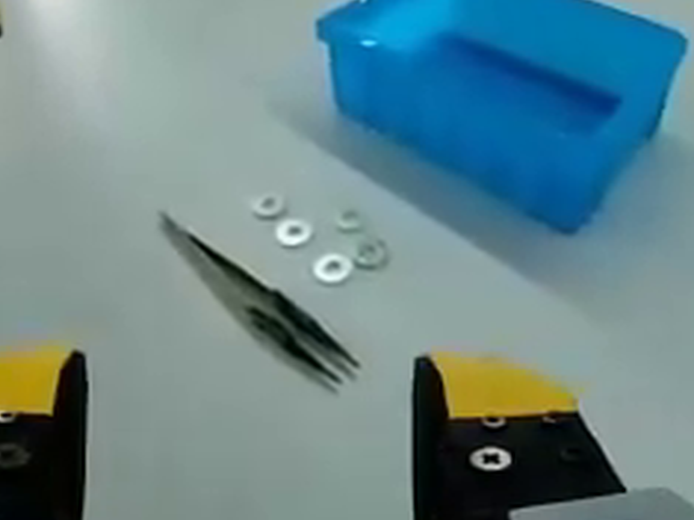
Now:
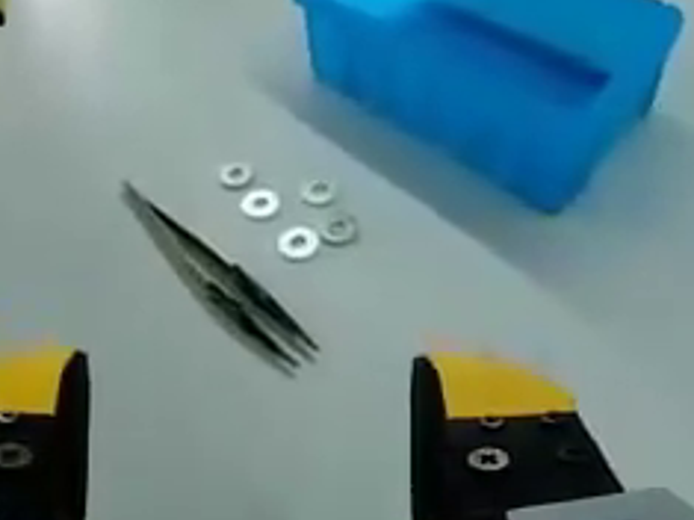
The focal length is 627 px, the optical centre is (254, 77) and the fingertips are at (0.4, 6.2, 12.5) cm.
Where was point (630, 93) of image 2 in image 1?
[638, 116]
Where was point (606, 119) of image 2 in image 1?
[616, 142]
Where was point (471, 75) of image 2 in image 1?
[489, 105]
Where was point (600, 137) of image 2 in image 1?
[611, 159]
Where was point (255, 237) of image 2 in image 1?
[291, 264]
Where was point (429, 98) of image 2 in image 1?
[449, 128]
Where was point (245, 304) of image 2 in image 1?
[287, 326]
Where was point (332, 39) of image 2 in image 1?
[353, 73]
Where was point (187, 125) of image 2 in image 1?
[209, 157]
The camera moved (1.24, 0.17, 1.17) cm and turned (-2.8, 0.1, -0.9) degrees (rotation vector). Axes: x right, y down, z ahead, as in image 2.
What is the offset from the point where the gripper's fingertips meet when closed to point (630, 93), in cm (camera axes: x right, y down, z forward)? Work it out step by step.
In image 1: (638, 116)
Lens distortion: too large to triangulate
Estimated depth ≈ 21.3 cm
Right of the camera ≈ 14.7 cm
Down from the camera ≈ 0.6 cm
From the fingertips = (right, down, depth) - fingertips = (14.7, 0.6, 21.3) - (0.4, 6.2, 12.5) = (14.3, -5.6, 8.8) cm
Would closing now pinch that exact spot? no
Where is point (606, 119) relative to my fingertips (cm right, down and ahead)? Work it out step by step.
In image 1: (616, 142)
Lens distortion: too large to triangulate
Estimated depth ≈ 20.6 cm
Right of the camera ≈ 13.1 cm
Down from the camera ≈ 1.6 cm
From the fingertips = (right, down, depth) - fingertips = (13.1, 1.6, 20.6) - (0.4, 6.2, 12.5) = (12.7, -4.6, 8.1) cm
Would closing now pinch that exact spot? no
